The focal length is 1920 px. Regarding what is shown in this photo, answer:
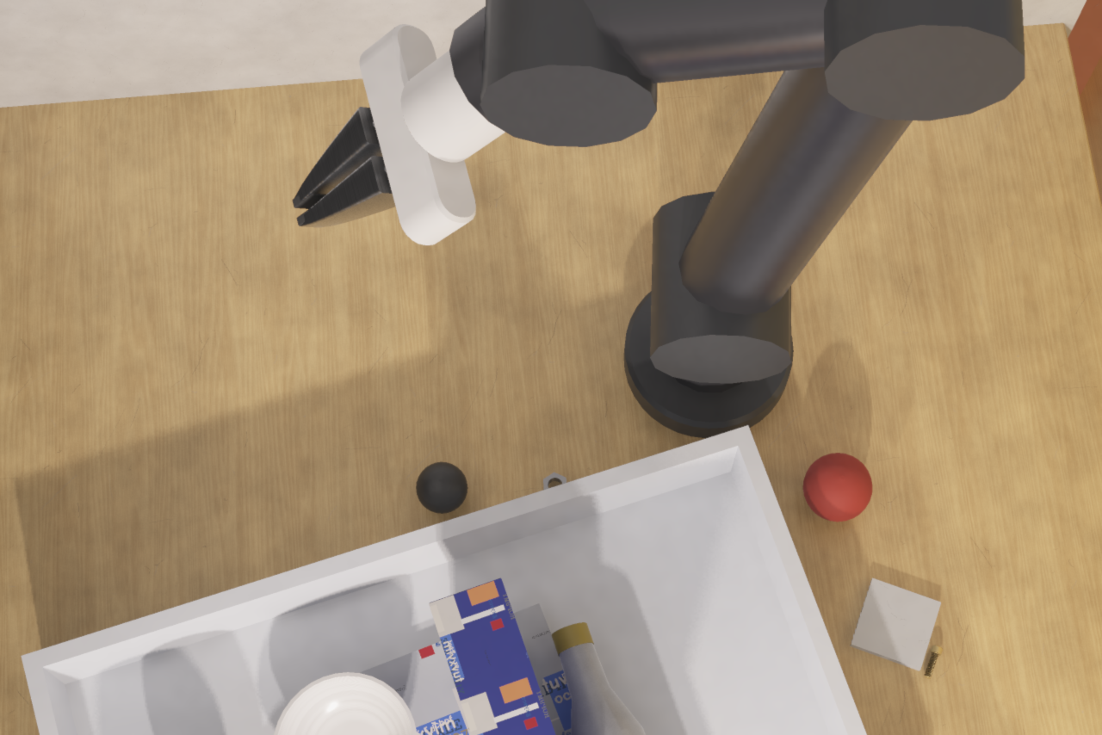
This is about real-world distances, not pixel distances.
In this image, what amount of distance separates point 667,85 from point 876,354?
1.027 feet

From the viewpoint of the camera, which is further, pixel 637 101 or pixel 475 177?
pixel 475 177

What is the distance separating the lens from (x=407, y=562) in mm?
1548

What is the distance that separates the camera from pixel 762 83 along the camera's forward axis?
1740mm

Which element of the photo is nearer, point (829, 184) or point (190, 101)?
point (829, 184)

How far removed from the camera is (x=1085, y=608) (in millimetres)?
1574

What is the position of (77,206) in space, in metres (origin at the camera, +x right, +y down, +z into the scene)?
(-0.419, -0.143, 1.702)

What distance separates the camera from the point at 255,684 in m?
1.553

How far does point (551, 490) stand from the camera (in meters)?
1.532

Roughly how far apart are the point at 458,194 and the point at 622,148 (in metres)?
0.464

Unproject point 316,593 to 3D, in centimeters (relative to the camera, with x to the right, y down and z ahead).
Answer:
(-18.9, 18.2, 154.5)

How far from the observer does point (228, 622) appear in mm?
1541

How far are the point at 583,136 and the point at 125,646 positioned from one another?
58.7 centimetres

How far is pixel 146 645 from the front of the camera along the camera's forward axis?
5.001 ft

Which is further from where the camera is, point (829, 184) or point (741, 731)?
point (741, 731)

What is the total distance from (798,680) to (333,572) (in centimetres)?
38.4

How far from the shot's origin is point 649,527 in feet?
5.236

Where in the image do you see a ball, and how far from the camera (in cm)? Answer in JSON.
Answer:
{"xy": [442, 487], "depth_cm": 156.8}
